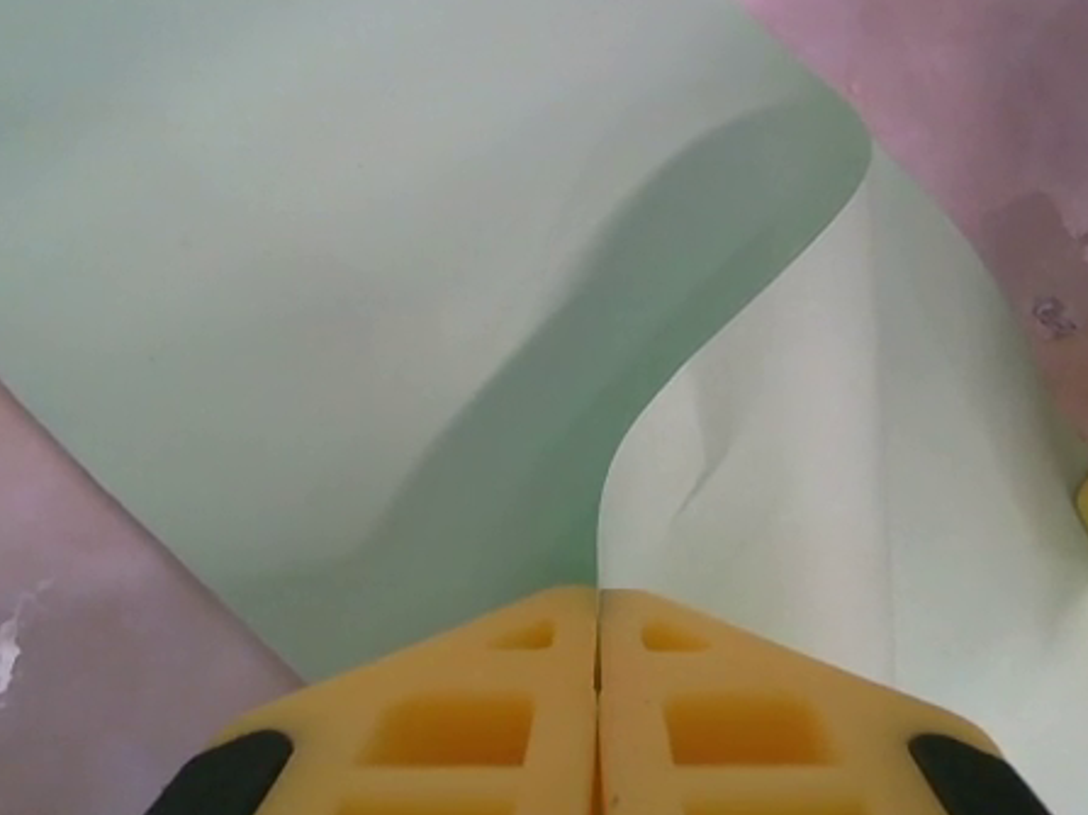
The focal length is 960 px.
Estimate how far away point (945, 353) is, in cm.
13.2
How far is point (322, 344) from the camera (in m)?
0.10
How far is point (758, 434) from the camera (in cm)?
11.9
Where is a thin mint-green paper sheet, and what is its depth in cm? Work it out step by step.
Position in the image: (298, 113)
Opposite edges: (156, 533), (739, 10)
Size in the image = sqrt((739 - 156)**2 + (533 - 10)**2) = 783 px
Actual size ~ 9.6 cm
Distance = focal length * actual size / size in the image = 960 * 9.6 / 783 = 11.8 cm
